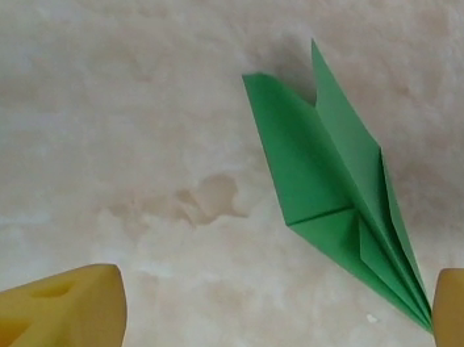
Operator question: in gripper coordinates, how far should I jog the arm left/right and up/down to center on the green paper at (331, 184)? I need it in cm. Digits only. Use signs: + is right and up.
3.4, -12.3

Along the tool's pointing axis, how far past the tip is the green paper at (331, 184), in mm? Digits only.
212

